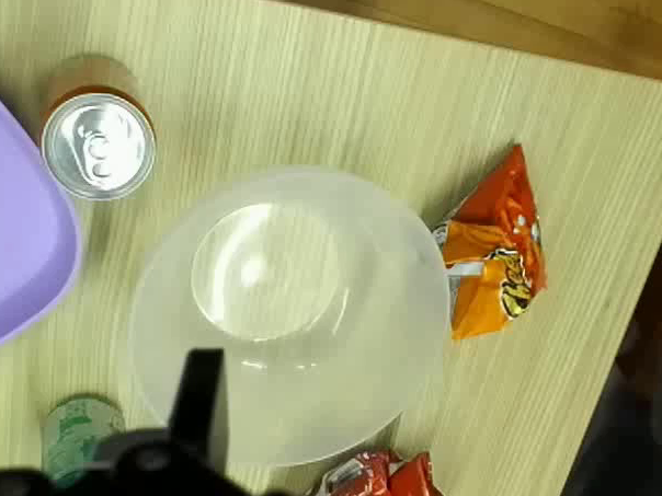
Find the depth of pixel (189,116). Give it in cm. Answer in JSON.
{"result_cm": 50.1}
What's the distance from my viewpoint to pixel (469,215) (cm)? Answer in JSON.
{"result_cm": 54.9}
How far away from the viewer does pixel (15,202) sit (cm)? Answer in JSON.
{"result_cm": 48.7}
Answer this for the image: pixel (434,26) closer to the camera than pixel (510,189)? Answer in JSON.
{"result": false}
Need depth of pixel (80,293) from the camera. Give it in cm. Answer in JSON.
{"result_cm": 52.3}
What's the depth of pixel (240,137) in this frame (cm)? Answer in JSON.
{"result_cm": 51.6}
